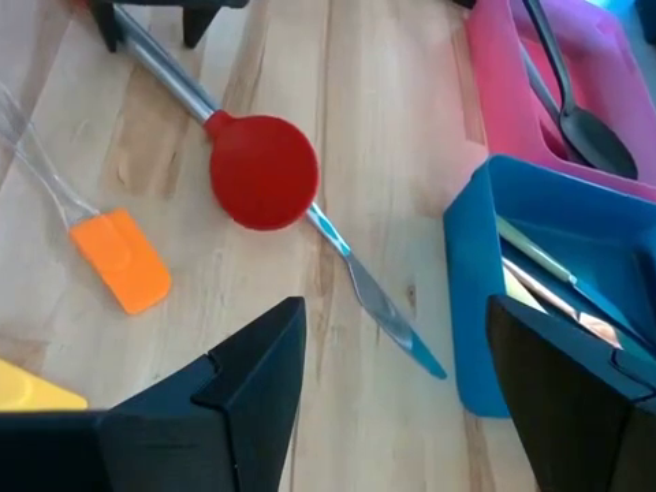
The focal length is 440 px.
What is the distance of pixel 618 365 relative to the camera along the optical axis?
0.068 metres

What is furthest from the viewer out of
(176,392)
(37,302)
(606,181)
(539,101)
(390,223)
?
(539,101)

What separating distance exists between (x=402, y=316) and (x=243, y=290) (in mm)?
112

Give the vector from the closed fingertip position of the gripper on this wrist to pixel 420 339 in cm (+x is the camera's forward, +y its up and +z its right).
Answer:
(20.4, -4.8, 4.6)

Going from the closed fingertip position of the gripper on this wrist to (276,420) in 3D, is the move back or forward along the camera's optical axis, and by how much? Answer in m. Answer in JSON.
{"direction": "back", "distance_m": 0.027}

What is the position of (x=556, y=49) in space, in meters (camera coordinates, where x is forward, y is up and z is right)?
(0.434, 0.201, 0.234)

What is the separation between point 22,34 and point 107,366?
0.732 feet

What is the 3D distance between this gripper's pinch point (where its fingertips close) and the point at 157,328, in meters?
0.189

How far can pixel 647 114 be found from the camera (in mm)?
452

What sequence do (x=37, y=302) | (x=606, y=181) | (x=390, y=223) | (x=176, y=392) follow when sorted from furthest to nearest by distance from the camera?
(x=606, y=181), (x=390, y=223), (x=37, y=302), (x=176, y=392)

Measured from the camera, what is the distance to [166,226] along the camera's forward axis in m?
0.282

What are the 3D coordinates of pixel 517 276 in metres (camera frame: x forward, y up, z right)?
(0.359, -0.026, 0.158)

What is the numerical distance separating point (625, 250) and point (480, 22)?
28.8cm

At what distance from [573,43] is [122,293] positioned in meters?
0.574

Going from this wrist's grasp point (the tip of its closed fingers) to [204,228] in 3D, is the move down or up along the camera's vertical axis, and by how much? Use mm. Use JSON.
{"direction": "up", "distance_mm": 29}

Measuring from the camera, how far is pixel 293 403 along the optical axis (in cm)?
9.3

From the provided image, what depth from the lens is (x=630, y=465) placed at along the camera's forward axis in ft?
0.188

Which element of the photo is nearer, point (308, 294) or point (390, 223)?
point (308, 294)

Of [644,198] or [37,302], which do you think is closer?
[37,302]

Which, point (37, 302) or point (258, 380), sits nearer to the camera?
point (258, 380)

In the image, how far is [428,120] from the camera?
1.334 ft

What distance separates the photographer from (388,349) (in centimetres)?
30.0

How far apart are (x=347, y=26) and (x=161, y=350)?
0.332 m

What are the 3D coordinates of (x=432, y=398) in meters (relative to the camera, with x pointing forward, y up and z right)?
(0.297, -0.103, 0.071)

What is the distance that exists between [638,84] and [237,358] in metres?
0.576

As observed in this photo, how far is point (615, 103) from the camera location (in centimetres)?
48.8

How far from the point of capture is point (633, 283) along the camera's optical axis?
415mm
